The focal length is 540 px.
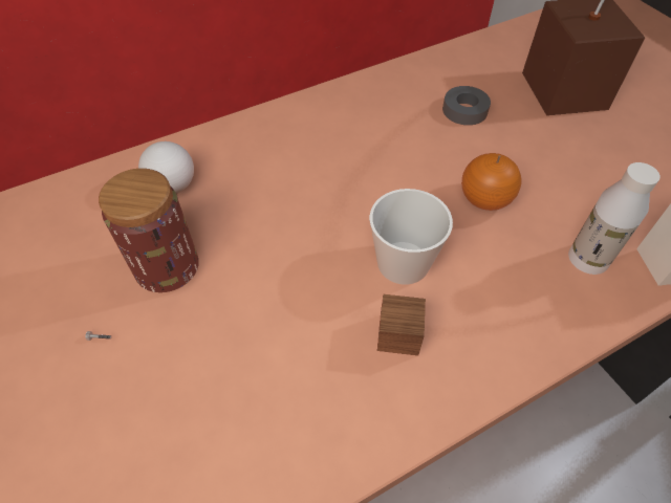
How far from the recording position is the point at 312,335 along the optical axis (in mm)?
573

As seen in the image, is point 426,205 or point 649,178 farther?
point 426,205

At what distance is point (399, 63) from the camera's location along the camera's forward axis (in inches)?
34.04

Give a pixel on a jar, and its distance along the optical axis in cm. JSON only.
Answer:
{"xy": [149, 228], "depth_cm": 51.6}

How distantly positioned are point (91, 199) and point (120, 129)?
1.433 ft

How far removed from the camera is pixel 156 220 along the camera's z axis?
519mm

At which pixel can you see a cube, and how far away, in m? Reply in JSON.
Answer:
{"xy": [402, 325], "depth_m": 0.531}

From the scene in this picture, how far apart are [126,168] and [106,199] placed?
227 mm

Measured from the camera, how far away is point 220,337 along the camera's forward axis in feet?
1.88

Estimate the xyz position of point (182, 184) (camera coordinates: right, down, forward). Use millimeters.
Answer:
(-190, -83, 667)

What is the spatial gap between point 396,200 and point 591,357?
262 millimetres

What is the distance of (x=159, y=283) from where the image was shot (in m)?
0.58

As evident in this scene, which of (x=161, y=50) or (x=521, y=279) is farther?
(x=161, y=50)

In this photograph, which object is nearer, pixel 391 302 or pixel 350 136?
pixel 391 302

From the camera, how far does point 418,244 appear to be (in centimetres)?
63.6

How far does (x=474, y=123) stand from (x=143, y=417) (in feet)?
1.89

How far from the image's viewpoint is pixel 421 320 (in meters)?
0.54

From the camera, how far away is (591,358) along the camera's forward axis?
1.828ft

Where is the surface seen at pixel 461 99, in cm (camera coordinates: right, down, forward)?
(18.7, -22.6, 79.7)

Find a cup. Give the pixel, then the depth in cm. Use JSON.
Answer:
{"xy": [408, 231], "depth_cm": 63.0}
